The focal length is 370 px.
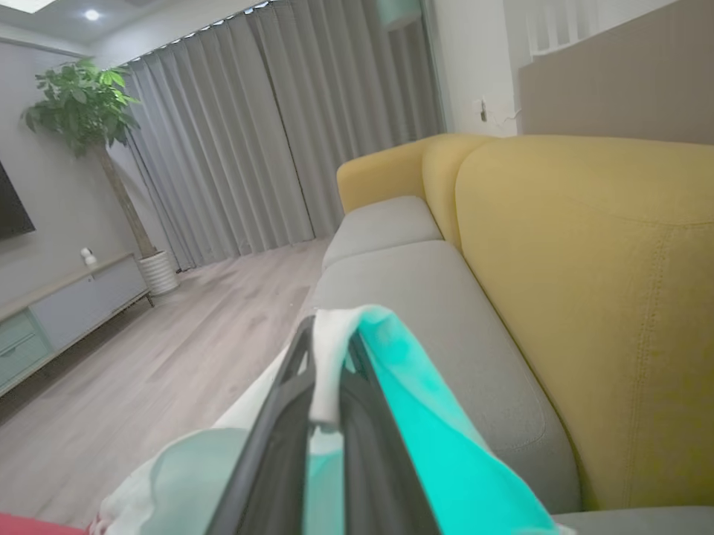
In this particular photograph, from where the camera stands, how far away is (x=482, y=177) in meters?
1.079

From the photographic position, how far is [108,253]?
9.883 feet

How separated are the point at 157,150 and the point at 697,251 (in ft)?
13.475

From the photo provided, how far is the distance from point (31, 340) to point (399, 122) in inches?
126.33

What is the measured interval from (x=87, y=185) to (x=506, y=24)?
3210 mm

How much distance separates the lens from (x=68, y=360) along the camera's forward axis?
230.7cm

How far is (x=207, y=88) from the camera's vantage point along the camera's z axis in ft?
11.051

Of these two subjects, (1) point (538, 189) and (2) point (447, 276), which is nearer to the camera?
(1) point (538, 189)

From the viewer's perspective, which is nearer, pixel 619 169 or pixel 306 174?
pixel 619 169

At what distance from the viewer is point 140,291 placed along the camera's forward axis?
2.886 metres

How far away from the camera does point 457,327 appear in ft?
2.799

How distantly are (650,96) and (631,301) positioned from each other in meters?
0.589

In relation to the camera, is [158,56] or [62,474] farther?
[158,56]

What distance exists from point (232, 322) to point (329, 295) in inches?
48.17

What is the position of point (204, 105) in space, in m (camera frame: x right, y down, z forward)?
(-1.422, -1.511, 3.401)

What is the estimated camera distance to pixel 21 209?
2.282m

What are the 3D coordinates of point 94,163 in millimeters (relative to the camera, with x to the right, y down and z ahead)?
(-2317, -934, 3091)

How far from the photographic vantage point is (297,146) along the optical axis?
138.97 inches

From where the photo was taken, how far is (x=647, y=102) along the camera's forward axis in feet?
2.635

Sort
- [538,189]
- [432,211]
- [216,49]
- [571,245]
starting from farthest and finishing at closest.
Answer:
[216,49]
[432,211]
[538,189]
[571,245]

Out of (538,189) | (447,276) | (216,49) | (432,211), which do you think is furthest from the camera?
(216,49)

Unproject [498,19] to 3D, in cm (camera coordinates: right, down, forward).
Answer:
(56.4, -99.3, 158.5)

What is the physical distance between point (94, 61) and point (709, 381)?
455.9 centimetres
